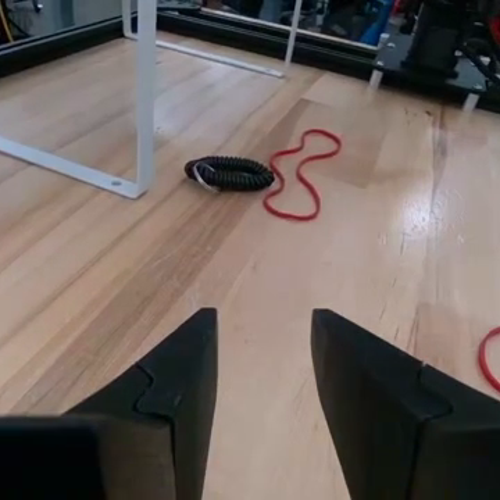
to point at the black coil how must the gripper move in left right and up down
Roughly is fine. Answer: Left: 0.01 meters, up: 0.00 meters.
Please say distance from gripper finger tip until the white stand near 121,186. Roughly is fine. Answer: 0.20 meters.
how far forward along the approach axis is the black coil relative to the finger tips
Roughly is fine. Answer: 0.21 meters.
